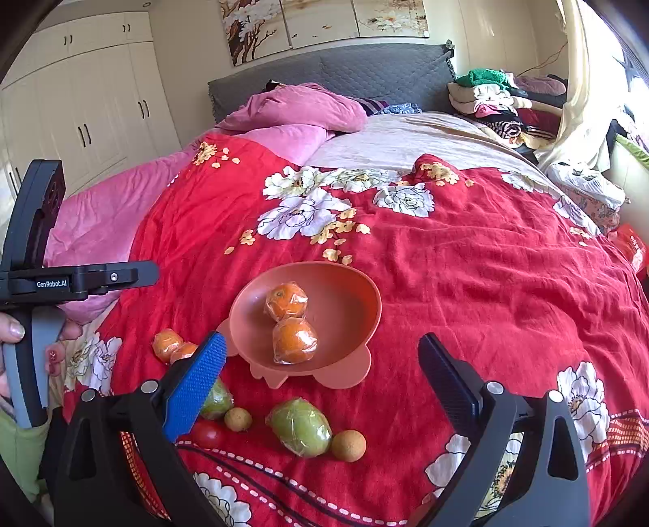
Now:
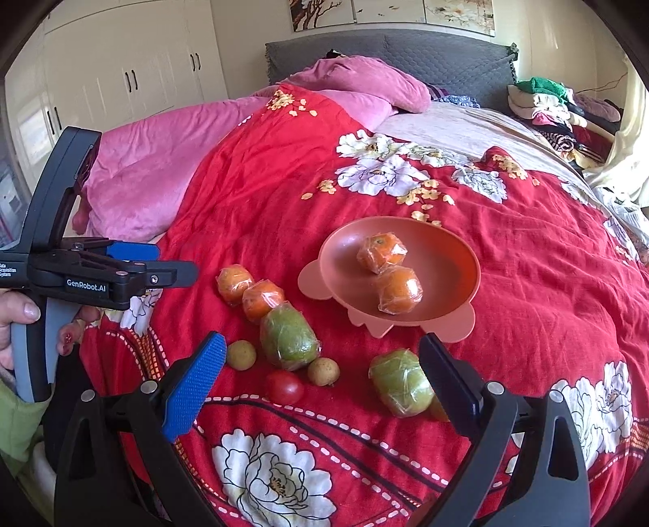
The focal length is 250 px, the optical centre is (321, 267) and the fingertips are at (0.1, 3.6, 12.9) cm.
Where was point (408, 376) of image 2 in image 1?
[295, 425]
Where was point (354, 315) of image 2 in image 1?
[255, 369]
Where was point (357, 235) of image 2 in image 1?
[267, 286]
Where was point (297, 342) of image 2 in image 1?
[209, 397]
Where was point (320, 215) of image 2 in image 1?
[237, 270]
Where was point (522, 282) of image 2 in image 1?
[442, 305]
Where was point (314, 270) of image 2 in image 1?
[226, 328]
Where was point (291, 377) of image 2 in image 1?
[211, 425]
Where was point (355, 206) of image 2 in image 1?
[271, 255]
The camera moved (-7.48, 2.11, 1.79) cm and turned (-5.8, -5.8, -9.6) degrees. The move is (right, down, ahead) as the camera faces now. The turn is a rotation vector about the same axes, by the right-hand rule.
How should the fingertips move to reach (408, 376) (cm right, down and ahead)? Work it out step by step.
Same point in image 1: (295, 425)
Lens distortion: too large to triangulate
Estimated depth ≈ 14.2 cm
Right of the camera ≈ 5.6 cm
Down from the camera ≈ 7.0 cm
From the fingertips = (right, down, depth) - fingertips = (5.6, 7.0, 14.2) - (0.1, 3.6, 12.9) = (5.5, 3.4, 1.3) cm
Between the fingers? no
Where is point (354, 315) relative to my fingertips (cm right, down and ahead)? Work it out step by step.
Same point in image 1: (255, 369)
Lens distortion: too large to triangulate
Estimated depth ≈ 19.3 cm
Right of the camera = (x - centre x) · depth / focal length = (354 - 321) · 19.3 / 250 = 2.5 cm
Down from the camera = (y - centre y) · depth / focal length = (315 - 267) · 19.3 / 250 = 3.7 cm
From the fingertips = (right, down, depth) - fingertips = (2.5, 3.7, 19.3) - (0.1, 3.6, 12.9) = (2.4, 0.1, 6.4) cm
Between the fingers? no
